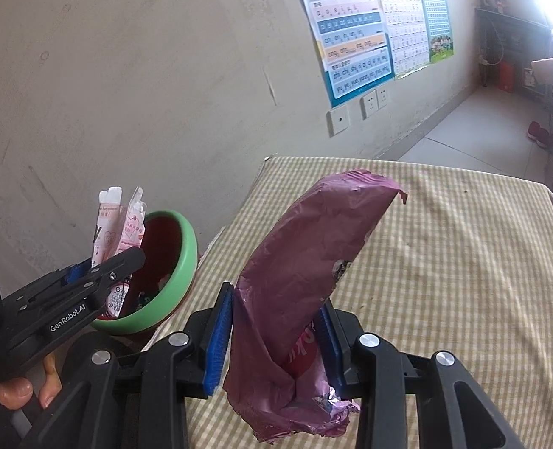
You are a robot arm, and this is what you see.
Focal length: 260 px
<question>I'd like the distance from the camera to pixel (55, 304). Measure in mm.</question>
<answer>about 95 mm</answer>
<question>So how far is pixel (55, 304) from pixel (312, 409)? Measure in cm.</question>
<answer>about 13.6 cm</answer>
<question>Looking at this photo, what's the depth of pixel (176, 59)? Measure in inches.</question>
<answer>about 17.6 in</answer>
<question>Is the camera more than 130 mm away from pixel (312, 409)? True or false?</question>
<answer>false</answer>
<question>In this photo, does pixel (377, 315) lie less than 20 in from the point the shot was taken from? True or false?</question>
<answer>true</answer>
